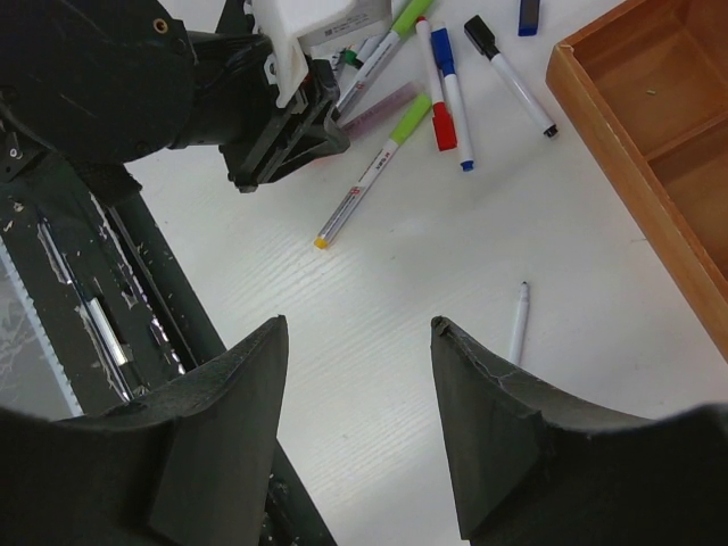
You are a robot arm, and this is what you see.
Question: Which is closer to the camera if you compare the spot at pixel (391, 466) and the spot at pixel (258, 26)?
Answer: The spot at pixel (258, 26)

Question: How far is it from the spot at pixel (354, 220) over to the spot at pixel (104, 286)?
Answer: About 24.8 cm

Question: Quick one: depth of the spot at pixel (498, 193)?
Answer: About 31.8 cm

